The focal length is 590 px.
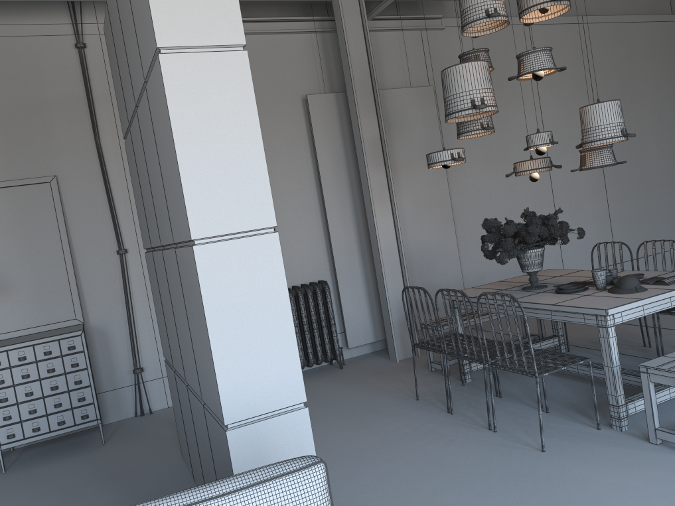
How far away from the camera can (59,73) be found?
18.4ft

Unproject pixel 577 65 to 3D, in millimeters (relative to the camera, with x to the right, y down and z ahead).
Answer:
(3353, -2628, 8245)

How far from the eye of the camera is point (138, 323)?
586cm

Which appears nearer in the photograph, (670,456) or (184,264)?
(184,264)

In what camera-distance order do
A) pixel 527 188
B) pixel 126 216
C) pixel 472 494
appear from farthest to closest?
pixel 527 188, pixel 126 216, pixel 472 494

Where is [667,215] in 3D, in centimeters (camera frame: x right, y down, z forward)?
(501, -56, 894)

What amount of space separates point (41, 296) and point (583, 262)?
679cm

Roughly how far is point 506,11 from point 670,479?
3167 millimetres

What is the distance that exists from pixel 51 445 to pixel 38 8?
4060 mm

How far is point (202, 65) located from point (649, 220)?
8.16 meters

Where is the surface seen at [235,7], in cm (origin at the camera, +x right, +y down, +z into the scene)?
(-45, -109, 260)

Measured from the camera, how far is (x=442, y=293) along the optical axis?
14.2 ft

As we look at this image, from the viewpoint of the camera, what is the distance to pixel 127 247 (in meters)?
5.83

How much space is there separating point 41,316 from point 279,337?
12.1ft

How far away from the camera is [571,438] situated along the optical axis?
3.72m

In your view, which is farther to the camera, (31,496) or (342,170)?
(342,170)

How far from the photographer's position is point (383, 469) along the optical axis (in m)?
3.71

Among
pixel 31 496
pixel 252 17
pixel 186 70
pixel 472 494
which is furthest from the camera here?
pixel 252 17

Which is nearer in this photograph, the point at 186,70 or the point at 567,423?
the point at 186,70

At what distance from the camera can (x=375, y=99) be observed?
6.25 meters

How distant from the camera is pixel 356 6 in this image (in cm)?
618

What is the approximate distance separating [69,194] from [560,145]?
6.23m

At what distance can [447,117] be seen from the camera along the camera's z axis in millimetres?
4588
